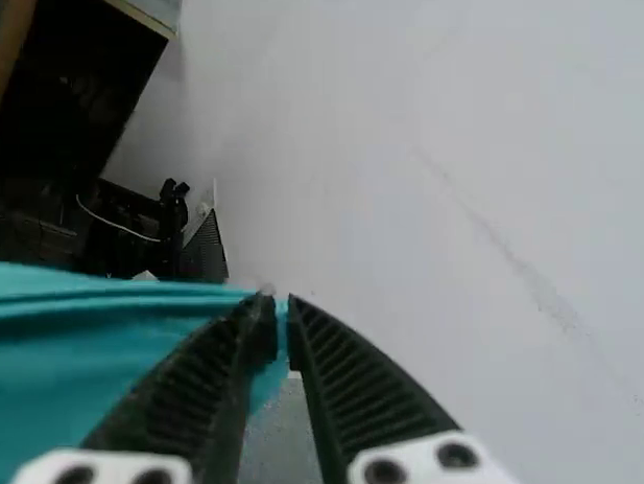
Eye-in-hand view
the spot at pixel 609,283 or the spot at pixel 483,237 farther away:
spot at pixel 483,237
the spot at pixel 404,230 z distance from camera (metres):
0.38
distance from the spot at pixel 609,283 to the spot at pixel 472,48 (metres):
0.20
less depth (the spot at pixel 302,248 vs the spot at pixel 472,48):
spot at pixel 472,48
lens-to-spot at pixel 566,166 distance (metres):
0.28
